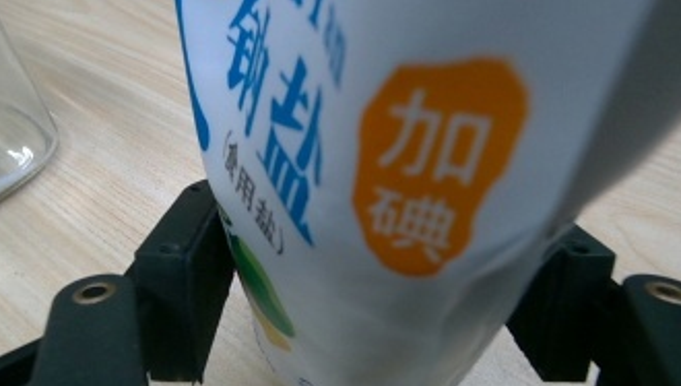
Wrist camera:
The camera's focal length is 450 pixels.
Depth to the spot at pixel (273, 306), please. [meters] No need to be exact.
Approximately 0.07 m.
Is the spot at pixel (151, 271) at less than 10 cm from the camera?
yes
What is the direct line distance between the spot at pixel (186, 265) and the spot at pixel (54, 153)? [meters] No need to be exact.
About 0.15 m, straight-line.
